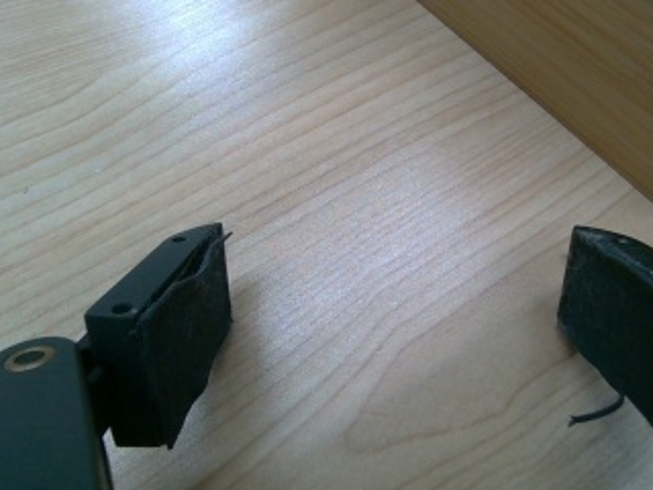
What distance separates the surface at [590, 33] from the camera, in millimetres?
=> 103 millimetres or so.
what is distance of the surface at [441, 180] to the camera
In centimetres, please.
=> I'd say 12 centimetres.
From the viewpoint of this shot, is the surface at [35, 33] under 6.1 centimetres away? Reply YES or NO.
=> NO
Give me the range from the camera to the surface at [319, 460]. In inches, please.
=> I'd estimate 3 inches.
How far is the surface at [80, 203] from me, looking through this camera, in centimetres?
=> Depth: 12 centimetres.
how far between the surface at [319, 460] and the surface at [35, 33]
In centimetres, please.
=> ~16 centimetres
